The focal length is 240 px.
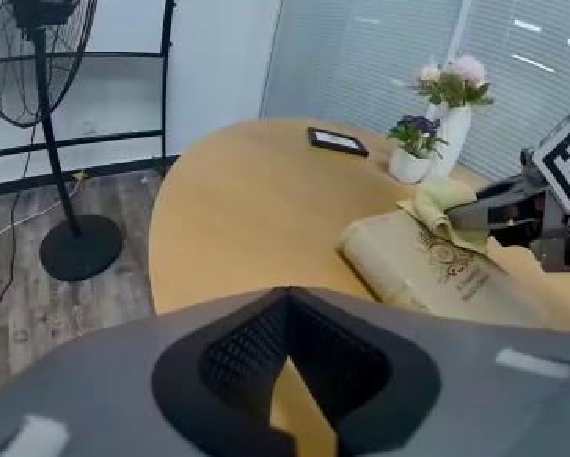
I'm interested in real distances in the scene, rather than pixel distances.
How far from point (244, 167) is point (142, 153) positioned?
56.58 inches

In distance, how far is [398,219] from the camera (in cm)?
27.7

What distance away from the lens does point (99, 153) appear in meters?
1.270

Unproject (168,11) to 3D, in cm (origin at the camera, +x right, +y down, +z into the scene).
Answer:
(-58.9, -101.8, 77.7)

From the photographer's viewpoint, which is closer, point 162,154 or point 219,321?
point 219,321

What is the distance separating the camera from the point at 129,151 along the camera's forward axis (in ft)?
4.506

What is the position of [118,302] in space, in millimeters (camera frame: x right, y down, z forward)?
(-669, 326, 866)

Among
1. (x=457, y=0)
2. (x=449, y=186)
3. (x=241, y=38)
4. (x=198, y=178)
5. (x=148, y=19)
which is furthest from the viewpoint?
(x=241, y=38)

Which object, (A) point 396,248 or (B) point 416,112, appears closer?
(A) point 396,248

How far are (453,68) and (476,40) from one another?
0.521 m

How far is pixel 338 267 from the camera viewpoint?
0.265 metres

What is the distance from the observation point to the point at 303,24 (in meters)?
1.026

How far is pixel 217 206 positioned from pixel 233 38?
1.436 m

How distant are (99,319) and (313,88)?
147.9cm

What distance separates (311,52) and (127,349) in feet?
4.677

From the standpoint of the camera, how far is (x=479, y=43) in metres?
0.526

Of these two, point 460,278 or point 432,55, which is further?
point 432,55

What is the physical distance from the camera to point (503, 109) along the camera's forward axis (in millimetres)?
573

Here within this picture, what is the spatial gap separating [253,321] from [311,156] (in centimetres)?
45.2

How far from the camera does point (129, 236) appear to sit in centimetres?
110.5

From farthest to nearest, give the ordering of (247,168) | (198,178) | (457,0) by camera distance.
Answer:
(457,0) → (247,168) → (198,178)

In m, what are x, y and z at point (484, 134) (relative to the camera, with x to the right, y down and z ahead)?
(0.732, -0.308, 0.656)

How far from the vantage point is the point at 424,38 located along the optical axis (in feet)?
2.136
